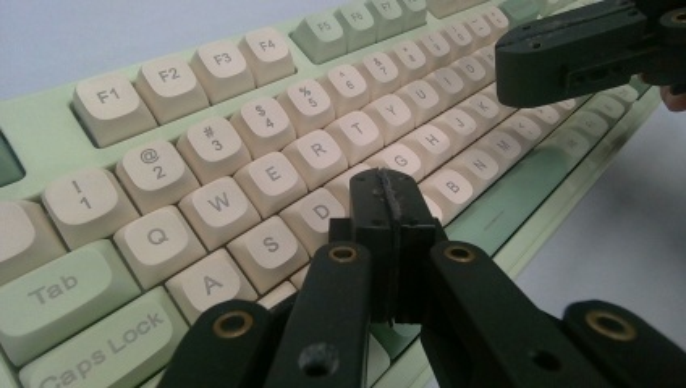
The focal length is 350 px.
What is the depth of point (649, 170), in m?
0.213
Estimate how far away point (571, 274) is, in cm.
15.9
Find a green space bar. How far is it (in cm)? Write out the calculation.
Position in the image: (484, 225)
Endpoints: (495, 183), (526, 218)
Span in pixels = √((526 − 495)² + (218 − 183)²) = 47 px
Physical span ≈ 1.8 cm
Depth = focal length × physical span / span in pixels = 350 × 1.8 / 47 = 13.4 cm
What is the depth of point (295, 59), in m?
0.145
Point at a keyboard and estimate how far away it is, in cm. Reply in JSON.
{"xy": [182, 160], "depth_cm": 10.3}
